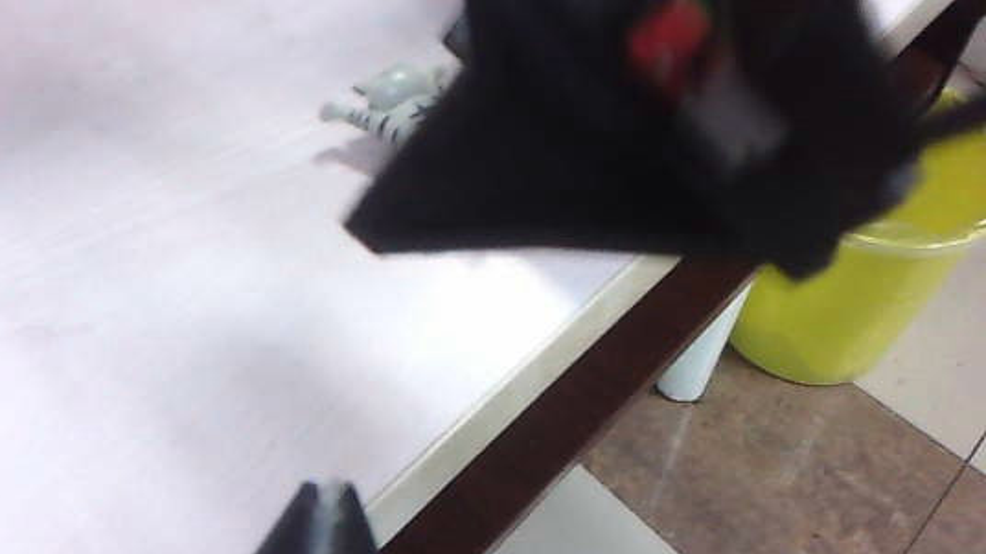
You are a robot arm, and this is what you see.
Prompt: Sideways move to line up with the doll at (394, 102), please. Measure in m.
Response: right 0.003 m

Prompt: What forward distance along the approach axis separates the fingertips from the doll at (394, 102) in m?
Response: approx. 0.146 m

